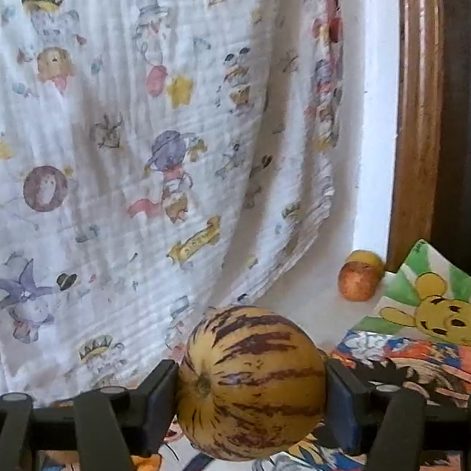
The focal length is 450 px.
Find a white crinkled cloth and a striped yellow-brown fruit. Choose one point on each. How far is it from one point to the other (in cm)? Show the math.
White crinkled cloth: pixel (52, 91), depth ≈ 29.1 cm
Striped yellow-brown fruit: pixel (250, 372), depth ≈ 12.1 cm
Gap in the image plane ≈ 21.3 cm
Depth gap = 29.1 - 12.1 = 17.0 cm
Straight-line distance = √(gap in the image plane² + depth gap²) = √(21.3² + 17.0²) = 27.3 cm
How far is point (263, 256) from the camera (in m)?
0.557
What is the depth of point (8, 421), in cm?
7.9
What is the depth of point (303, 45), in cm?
53.4
